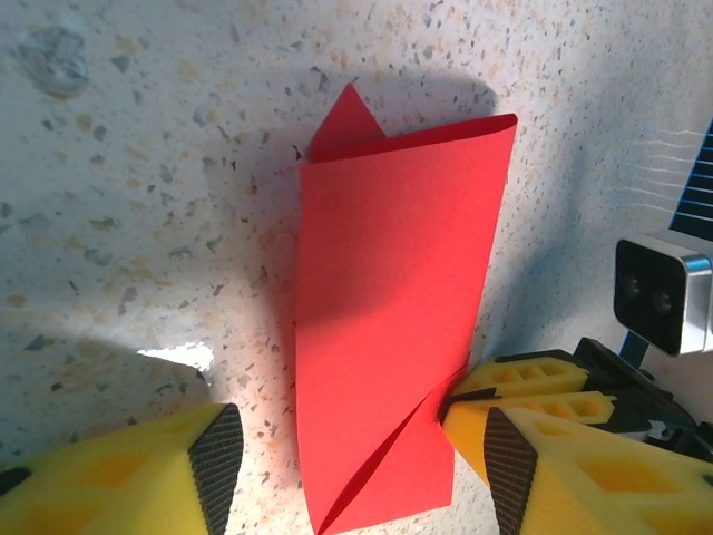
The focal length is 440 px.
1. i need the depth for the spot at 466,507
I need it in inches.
10.6 inches
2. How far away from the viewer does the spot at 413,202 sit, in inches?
4.5 inches
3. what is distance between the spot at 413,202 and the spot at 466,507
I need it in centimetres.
23.5 centimetres
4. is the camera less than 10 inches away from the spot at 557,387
yes
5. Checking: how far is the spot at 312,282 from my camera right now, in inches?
4.1 inches
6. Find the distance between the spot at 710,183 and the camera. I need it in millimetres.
580 millimetres
